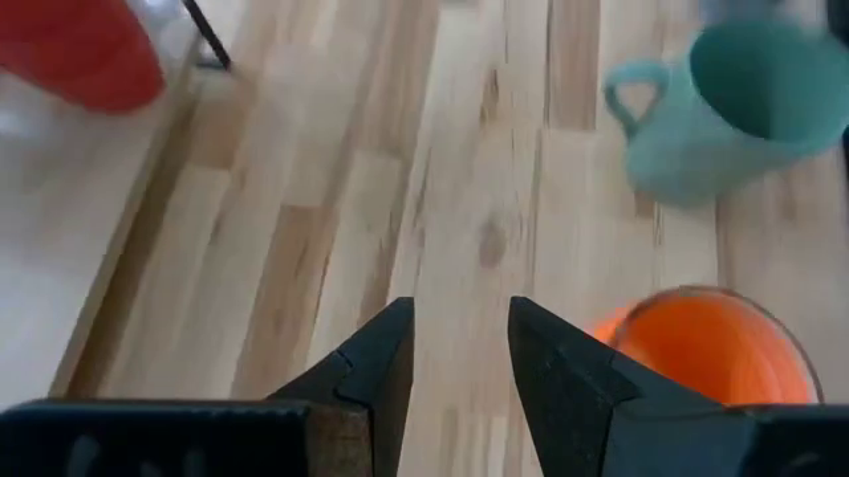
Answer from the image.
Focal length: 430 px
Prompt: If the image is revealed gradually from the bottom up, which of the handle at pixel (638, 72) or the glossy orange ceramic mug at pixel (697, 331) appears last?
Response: The handle.

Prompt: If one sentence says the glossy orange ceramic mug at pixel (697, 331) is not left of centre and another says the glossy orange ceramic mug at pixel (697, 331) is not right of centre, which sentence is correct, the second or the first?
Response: The first.

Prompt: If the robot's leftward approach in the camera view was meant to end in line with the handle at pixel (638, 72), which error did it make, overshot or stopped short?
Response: Overshot.

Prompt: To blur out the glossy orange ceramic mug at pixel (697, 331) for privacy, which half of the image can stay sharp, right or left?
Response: Left.

